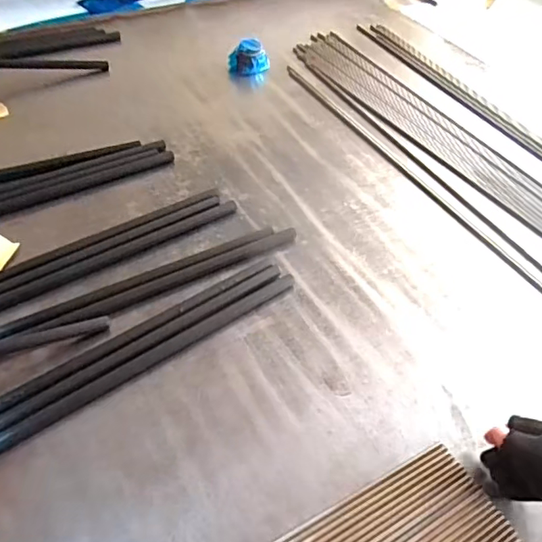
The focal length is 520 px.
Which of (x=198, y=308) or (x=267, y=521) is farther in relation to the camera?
(x=198, y=308)

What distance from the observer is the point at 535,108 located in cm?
113.8

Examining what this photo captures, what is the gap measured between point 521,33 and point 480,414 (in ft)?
3.81

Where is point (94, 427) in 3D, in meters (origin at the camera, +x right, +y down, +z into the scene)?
(-0.197, 0.174, 0.577)

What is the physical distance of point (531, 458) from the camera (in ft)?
1.57

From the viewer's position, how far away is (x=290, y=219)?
2.692 feet

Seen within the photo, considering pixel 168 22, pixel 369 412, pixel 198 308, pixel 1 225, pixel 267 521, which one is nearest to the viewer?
pixel 267 521

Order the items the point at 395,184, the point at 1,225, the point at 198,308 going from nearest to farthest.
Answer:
the point at 198,308, the point at 1,225, the point at 395,184

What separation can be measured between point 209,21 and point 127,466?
3.486 feet

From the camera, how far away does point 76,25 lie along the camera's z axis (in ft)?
3.83

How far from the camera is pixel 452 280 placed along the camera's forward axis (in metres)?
0.76

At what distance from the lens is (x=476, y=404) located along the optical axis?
0.63 meters

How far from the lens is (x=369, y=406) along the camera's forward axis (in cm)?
61.6

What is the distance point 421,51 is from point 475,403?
3.054 feet

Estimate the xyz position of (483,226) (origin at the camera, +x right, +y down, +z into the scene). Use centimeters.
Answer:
(34.5, -7.2, 83.9)

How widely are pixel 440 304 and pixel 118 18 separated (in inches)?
39.02

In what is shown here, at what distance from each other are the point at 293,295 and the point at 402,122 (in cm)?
50.4

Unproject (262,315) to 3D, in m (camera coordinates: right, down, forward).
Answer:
(-0.011, 0.060, 0.696)

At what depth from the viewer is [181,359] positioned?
644mm

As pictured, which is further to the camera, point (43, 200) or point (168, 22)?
point (168, 22)

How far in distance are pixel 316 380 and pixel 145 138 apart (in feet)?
1.84

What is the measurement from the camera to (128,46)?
44.88 inches

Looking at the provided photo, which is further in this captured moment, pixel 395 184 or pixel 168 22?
pixel 168 22
